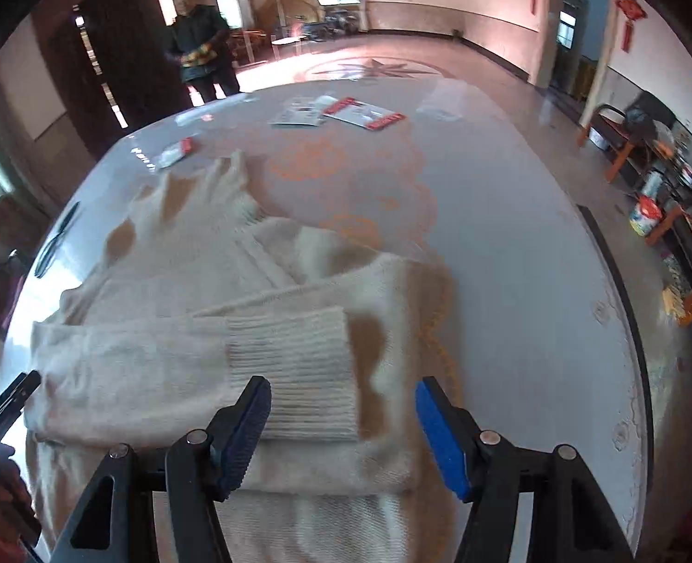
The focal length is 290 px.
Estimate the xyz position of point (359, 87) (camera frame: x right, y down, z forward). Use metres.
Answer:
(0.028, -0.399, 0.488)

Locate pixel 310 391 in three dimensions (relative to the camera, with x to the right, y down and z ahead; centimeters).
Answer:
(-2.2, 6.7, 16.5)

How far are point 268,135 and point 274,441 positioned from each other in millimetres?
413

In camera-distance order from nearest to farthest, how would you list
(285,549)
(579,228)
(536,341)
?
(285,549) < (536,341) < (579,228)

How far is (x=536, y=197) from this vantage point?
11.29 inches

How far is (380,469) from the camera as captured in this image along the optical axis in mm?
143

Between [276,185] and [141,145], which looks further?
[141,145]

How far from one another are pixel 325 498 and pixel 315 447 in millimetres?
38

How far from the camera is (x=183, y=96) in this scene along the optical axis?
7.050 feet

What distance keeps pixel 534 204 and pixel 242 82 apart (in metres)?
4.245

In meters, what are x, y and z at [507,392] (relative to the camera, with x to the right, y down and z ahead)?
(0.121, 0.080, 0.175)

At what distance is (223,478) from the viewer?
0.058 metres

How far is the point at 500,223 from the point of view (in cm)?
26.4

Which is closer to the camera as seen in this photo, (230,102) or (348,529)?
(348,529)

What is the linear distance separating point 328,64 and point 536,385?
427.9 cm

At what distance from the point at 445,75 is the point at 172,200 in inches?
146.79

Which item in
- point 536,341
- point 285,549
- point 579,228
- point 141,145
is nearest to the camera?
point 285,549

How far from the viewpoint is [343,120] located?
0.397 m

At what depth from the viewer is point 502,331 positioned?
0.202 meters

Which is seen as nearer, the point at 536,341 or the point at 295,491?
the point at 295,491

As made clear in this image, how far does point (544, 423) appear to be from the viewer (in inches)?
6.20

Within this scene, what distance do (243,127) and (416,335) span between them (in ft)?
1.470

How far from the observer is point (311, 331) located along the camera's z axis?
182 millimetres
